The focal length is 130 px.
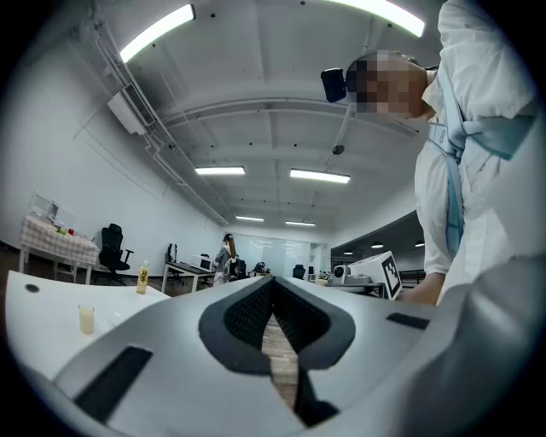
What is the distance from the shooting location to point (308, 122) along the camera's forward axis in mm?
2131

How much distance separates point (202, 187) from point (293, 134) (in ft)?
11.838

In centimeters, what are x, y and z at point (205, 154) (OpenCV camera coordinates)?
(-187.9, -171.8, 316.2)

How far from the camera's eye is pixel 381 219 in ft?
9.158

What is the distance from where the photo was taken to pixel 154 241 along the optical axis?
2696mm

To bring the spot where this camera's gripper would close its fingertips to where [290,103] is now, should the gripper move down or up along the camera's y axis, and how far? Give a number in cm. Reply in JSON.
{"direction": "up", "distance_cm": 193.8}

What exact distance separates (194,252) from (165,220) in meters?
1.814

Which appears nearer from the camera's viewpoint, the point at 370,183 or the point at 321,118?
the point at 321,118

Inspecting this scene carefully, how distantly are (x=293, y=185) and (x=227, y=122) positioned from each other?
2.771 m

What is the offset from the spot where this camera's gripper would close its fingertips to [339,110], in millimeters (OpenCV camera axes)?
(1127, -1846, 1560)

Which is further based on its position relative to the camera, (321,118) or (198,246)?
(198,246)

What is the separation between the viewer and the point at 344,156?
2.724 m

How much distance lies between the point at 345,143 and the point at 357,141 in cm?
26.7

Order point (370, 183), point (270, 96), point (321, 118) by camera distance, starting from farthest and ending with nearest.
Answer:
point (370, 183) → point (321, 118) → point (270, 96)

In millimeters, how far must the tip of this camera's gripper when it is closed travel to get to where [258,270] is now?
5019

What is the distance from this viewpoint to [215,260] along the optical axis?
2.258 m

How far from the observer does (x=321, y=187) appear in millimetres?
4081

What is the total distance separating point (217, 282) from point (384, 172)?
4.640 meters

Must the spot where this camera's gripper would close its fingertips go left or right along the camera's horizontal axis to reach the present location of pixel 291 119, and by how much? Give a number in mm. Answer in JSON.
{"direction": "right", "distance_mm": 350}

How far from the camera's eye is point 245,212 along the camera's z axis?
6157mm

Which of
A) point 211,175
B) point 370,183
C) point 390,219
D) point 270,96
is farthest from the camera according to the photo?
point 211,175

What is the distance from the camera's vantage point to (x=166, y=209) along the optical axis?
10.065 ft

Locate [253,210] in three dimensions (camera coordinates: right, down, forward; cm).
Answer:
(-91.4, -29.6, 618.1)

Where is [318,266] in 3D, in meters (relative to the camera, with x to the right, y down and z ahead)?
(2.012, 2.207, 5.279)

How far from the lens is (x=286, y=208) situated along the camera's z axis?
5788 mm

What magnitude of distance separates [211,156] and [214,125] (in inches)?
41.07

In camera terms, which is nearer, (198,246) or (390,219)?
(390,219)
